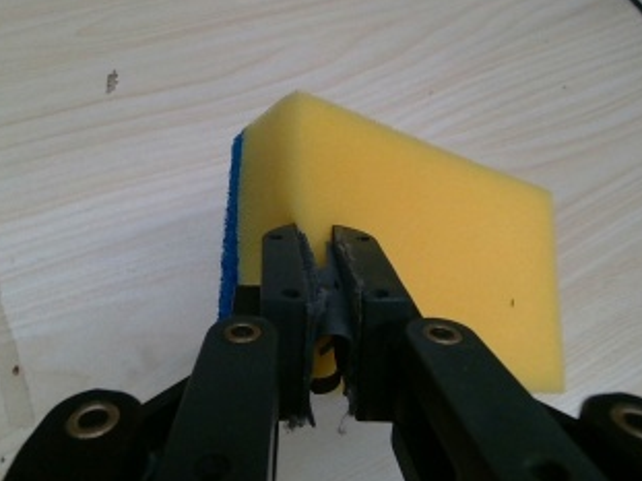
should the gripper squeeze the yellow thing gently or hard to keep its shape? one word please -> gently
What's the camera's distance to point column 159, row 205? -> 214 mm
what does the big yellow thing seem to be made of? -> it looks like soft foam, with a rougher blue layer on one side.
I want to know how far the yellow sponge at column 415, row 242 is from the camera. -> 146 mm
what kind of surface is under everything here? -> it's a pale surface with a wood grain look.
